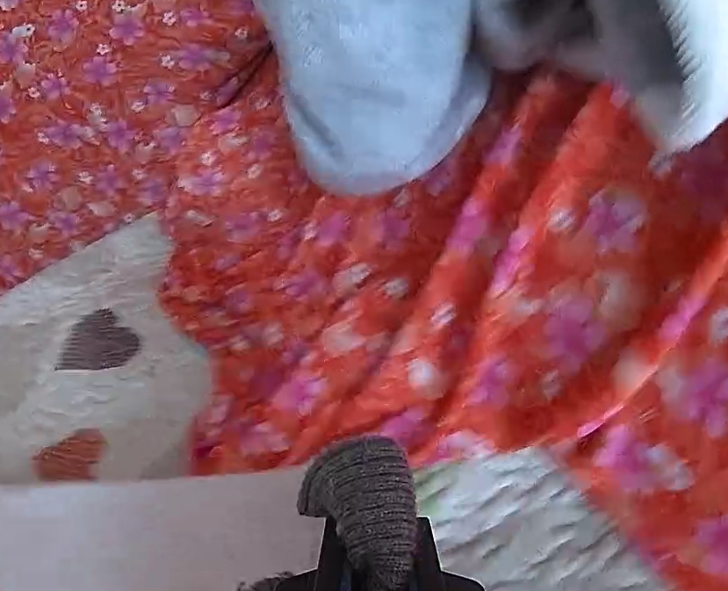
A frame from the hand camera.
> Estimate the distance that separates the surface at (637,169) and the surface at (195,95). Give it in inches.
16.4 inches
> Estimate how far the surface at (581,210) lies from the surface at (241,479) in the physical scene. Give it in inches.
9.1 inches
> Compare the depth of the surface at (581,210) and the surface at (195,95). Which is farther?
the surface at (195,95)
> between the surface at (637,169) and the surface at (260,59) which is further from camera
the surface at (260,59)
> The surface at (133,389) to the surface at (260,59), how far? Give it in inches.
12.9 inches
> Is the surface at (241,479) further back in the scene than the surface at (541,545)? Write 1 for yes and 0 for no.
1
